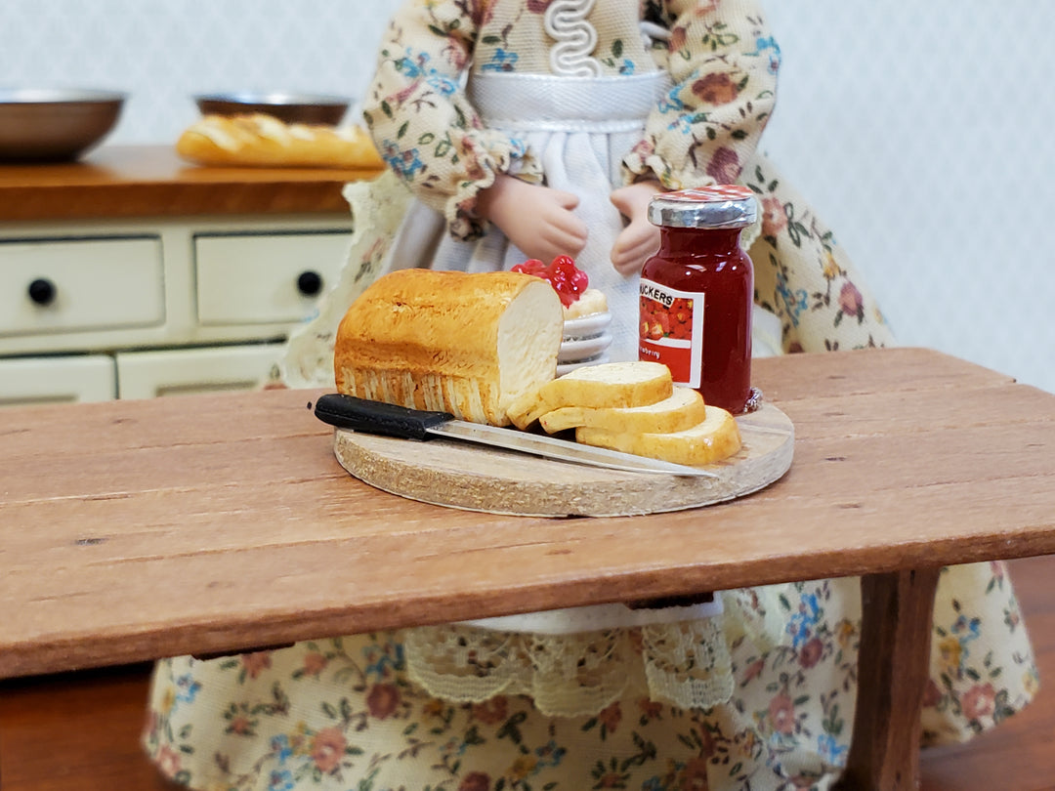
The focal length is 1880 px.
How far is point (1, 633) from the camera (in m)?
0.114
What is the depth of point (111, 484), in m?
0.137
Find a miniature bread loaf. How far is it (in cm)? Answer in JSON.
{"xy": [449, 341], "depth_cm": 14.1}
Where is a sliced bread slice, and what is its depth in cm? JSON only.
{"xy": [633, 417], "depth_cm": 13.4}
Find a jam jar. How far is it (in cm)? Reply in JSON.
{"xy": [701, 292], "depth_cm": 14.2}
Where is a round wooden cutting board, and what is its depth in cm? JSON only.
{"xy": [563, 478], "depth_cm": 13.1}
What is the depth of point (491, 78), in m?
0.181
